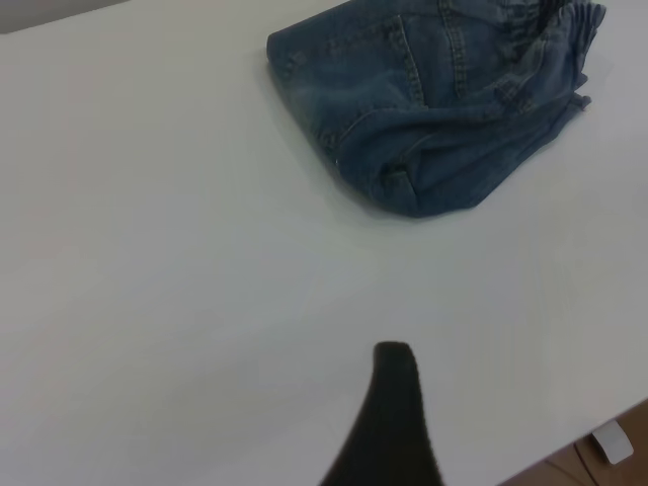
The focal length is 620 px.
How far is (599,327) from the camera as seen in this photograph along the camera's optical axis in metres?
0.503

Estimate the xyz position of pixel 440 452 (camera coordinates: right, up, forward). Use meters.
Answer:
(0.079, -0.145, 0.448)

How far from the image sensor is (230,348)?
0.477 m

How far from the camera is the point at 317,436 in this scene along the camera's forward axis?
1.469 feet

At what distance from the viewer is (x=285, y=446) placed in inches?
17.44

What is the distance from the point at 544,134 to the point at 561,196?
60mm

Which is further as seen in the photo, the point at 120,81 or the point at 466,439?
the point at 120,81

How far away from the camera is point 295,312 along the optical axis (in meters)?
0.495

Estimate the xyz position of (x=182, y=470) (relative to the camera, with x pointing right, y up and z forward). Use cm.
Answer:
(-10.2, -15.2, 43.0)

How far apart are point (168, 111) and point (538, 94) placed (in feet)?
1.091

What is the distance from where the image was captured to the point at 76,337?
472 millimetres

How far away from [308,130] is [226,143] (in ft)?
0.256

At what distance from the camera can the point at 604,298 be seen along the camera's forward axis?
0.517 m

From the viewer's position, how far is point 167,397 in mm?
455

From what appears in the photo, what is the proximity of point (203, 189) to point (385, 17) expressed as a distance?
22.9cm

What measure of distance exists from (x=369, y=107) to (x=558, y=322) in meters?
0.237

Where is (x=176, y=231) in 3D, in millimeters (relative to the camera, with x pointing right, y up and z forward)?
(-130, 16, 525)

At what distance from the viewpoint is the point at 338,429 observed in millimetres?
451

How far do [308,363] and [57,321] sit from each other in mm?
194
